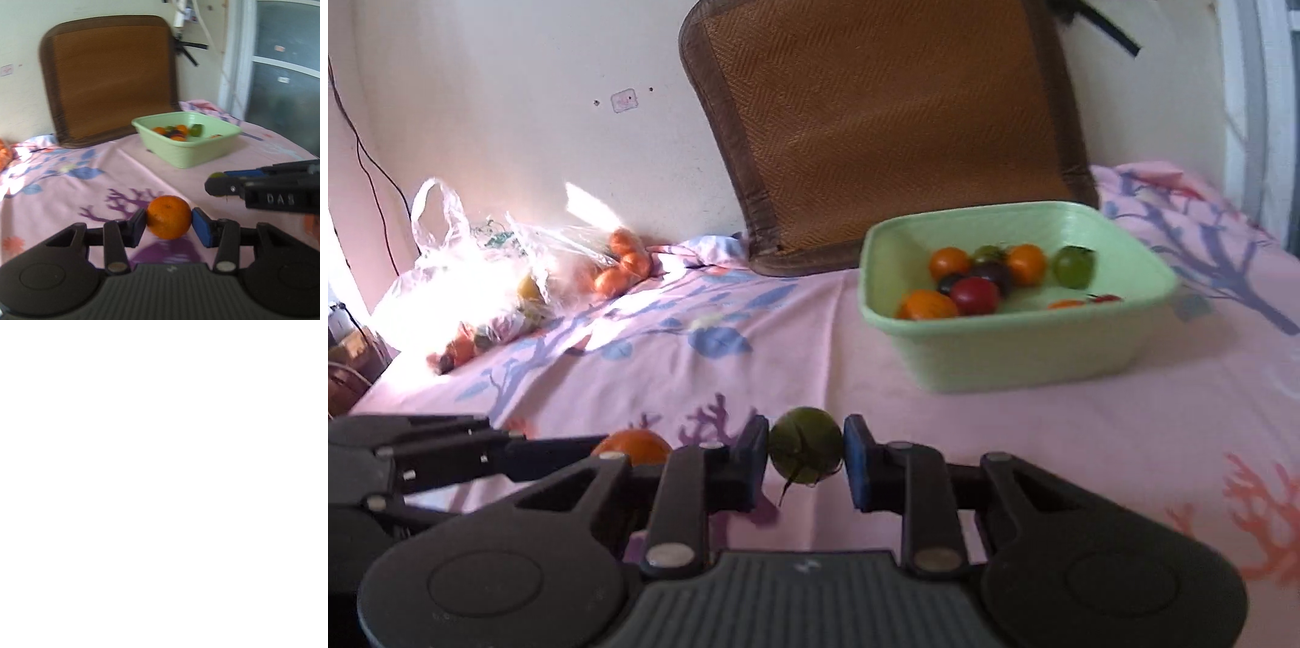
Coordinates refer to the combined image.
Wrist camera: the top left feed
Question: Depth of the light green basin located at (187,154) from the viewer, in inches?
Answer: 10.8 inches

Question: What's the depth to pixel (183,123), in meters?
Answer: 0.433 meters

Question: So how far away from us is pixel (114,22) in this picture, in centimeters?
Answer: 36.3 centimeters

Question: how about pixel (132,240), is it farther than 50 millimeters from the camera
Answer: yes

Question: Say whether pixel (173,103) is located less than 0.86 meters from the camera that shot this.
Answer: yes

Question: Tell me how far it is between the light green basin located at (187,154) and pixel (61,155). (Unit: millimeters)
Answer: 255 millimeters

